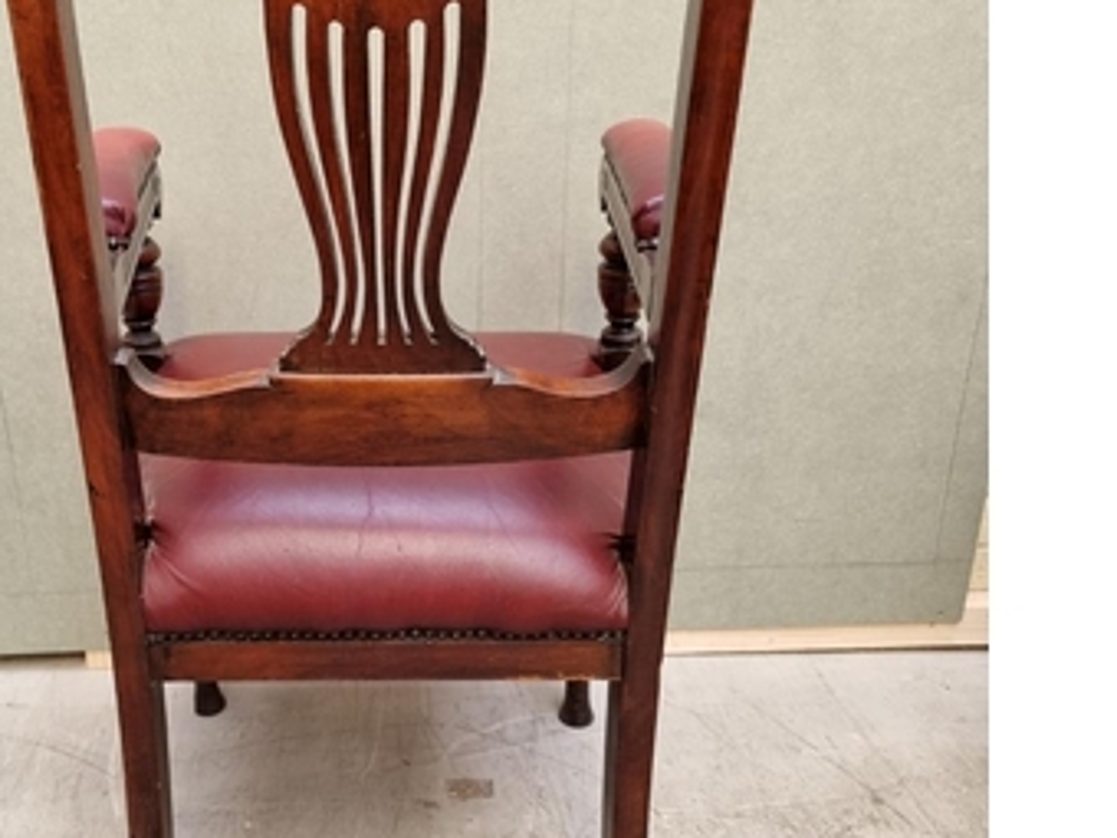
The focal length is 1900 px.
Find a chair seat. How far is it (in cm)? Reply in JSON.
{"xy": [386, 530], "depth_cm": 147.4}
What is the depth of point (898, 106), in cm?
196.9
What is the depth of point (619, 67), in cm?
193.6
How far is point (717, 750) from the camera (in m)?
2.094
